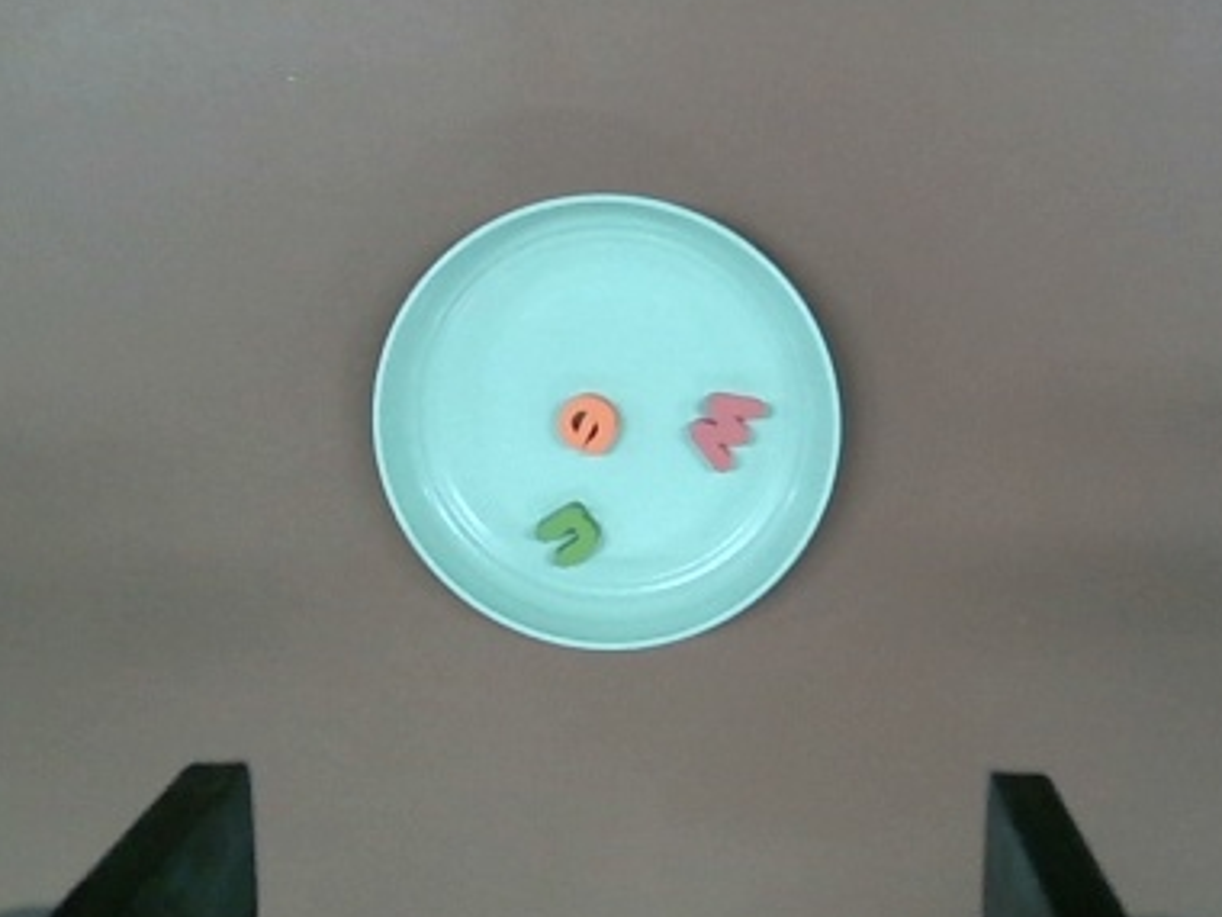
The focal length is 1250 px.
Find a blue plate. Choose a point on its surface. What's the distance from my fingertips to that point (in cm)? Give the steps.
Where the fingertips would meet: pixel (630, 799), depth ≈ 16.4 cm
Blue plate: pixel (628, 300), depth ≈ 53.3 cm
Forward = object depth - fingertip depth = 53.3 - 16.4 = 36.9 cm
Right of the fingertips ≈ -2.5 cm
Down from the fingertips ≈ -7.9 cm
Distance = √(forward² + right² + down²) = √(36.9² + (-2.5)² + (-7.9)²) = 37.8 cm
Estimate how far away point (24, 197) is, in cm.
54.4
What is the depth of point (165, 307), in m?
0.550
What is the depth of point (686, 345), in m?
0.536
